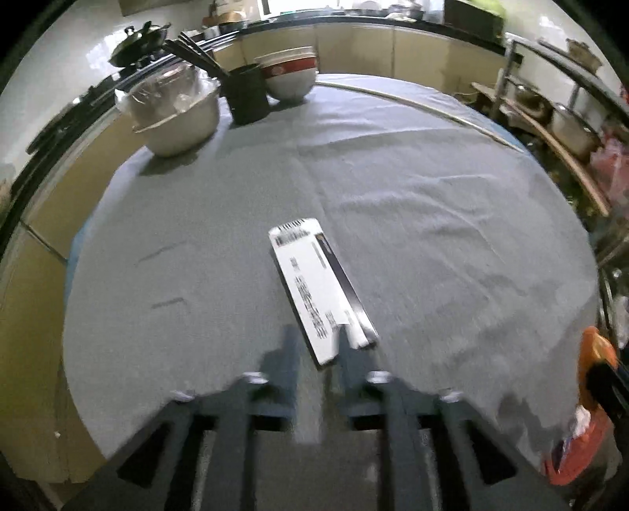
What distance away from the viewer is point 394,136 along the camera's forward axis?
0.329 metres

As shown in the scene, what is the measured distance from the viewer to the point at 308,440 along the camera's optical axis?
14.9cm

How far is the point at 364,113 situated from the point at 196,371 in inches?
18.93

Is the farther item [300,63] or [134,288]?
[300,63]

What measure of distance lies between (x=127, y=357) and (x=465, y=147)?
559 millimetres

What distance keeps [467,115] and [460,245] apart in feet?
1.305

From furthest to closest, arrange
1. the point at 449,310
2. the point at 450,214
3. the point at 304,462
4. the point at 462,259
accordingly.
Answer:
1. the point at 450,214
2. the point at 462,259
3. the point at 449,310
4. the point at 304,462

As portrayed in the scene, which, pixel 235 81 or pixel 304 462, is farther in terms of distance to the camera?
pixel 235 81

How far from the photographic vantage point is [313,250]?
216 mm

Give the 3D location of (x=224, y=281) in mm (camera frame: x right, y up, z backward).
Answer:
(-90, -11, -231)

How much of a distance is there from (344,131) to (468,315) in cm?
32.8

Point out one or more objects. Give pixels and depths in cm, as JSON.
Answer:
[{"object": "white-and-black barcoded carton", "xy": [315, 287], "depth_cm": 19.6}, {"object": "round worktop", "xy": [433, 236], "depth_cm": 22.6}, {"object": "black chopstick holder", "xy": [248, 96], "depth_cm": 34.1}]

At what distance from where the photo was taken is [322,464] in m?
0.138

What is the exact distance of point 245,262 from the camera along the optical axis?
0.786 ft

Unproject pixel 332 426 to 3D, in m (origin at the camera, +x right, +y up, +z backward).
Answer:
(0.014, -0.117, -0.153)

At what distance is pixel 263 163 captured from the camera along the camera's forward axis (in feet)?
1.077

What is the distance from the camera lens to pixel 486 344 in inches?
6.45

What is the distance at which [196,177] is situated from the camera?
34.2 cm
